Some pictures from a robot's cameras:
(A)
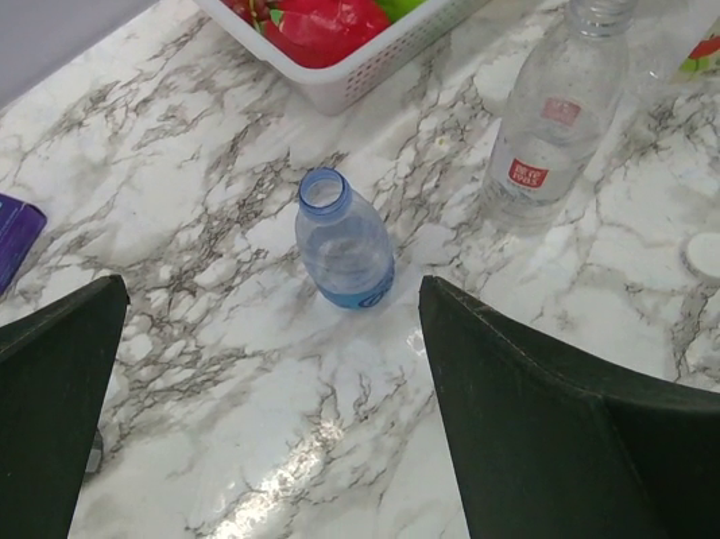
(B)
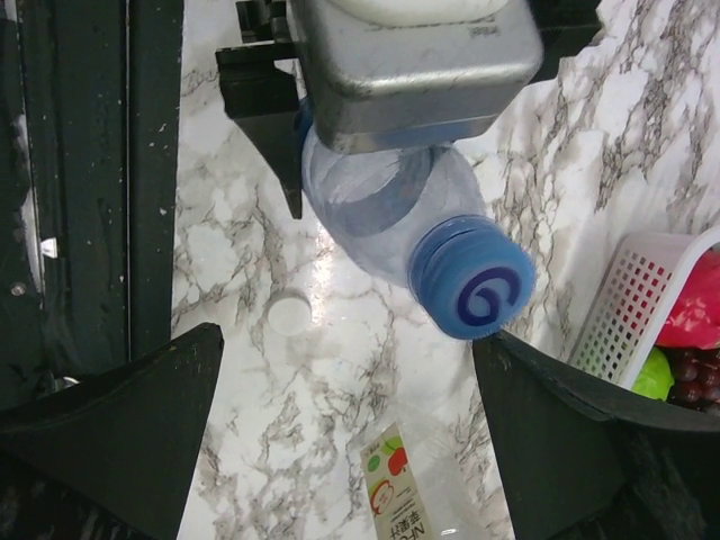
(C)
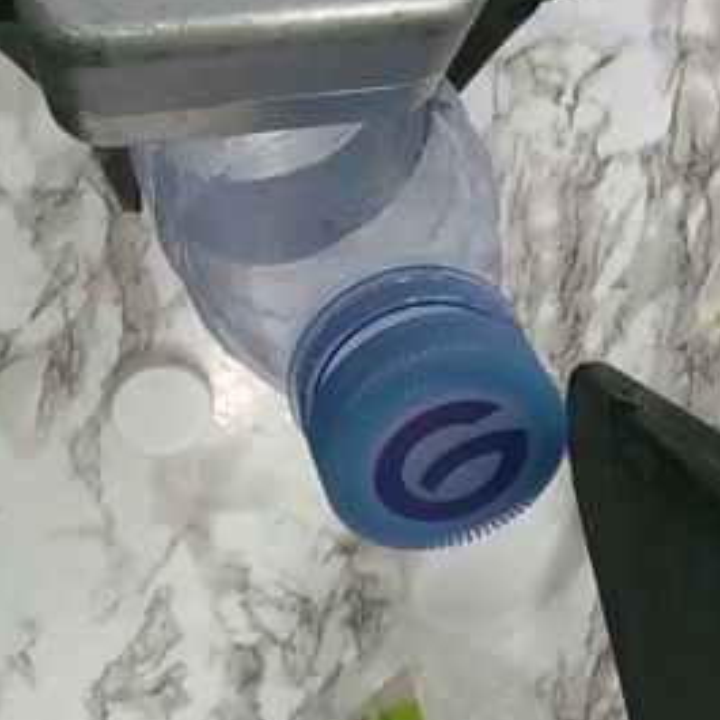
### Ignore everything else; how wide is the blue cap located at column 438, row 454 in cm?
2.9 cm.

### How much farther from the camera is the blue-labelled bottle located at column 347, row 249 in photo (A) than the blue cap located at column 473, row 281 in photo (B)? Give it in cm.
22.0 cm.

